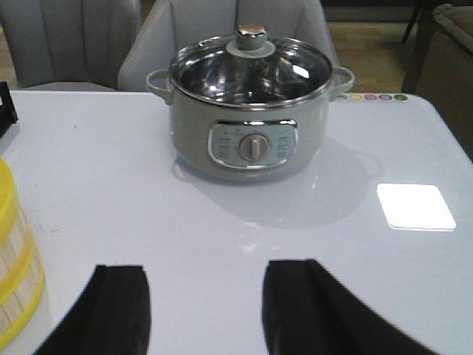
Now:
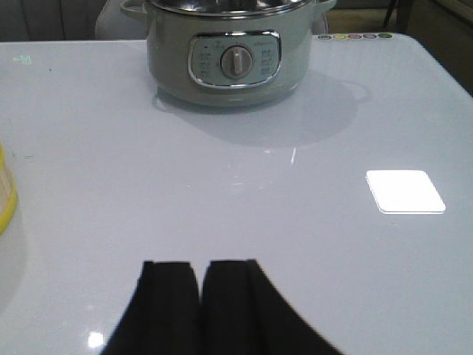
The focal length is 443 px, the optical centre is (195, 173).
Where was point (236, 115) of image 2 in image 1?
[251, 188]
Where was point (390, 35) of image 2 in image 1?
[406, 97]
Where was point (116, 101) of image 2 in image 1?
[138, 167]
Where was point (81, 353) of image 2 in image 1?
out of view
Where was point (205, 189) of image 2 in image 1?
[220, 277]
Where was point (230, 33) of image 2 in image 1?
[249, 122]
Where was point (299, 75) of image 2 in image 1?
[313, 152]
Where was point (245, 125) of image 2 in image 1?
[259, 201]
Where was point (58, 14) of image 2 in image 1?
[80, 41]
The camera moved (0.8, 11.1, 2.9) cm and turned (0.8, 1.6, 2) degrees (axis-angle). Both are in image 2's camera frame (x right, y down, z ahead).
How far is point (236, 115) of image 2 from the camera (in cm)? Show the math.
Match in image 1: (251, 188)
Lens distortion: small
Corrected for the turn = (251, 188) rotated by (-0.8, -1.6, -2) degrees = (239, 192)
Shift in y = 192 - 115 = 77 px
Pixels from centre = 192 - 173 = 19 px
Depth = (focal length * move down - pixels from centre * move ahead) / shift = (443 * 11.1 - 19 * 2.9) / 77 = (4917.3 - 55.1) / 77 = 4862.2 / 77 = 63.1 cm
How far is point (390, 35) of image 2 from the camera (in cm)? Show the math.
Match in image 1: (406, 97)
Lens distortion: small
Corrected for the turn = (406, 97) rotated by (-0.8, -1.6, -2) degrees = (388, 97)
Shift in y = 97 - 35 = 62 px
Pixels from centre = 97 - 173 = -76 px
Depth = (focal length * move down - pixels from centre * move ahead) / shift = (443 * 11.1 - (-76) * 2.9) / 62 = (4917.3 - (-220.4)) / 62 = 5137.7 / 62 = 82.9 cm
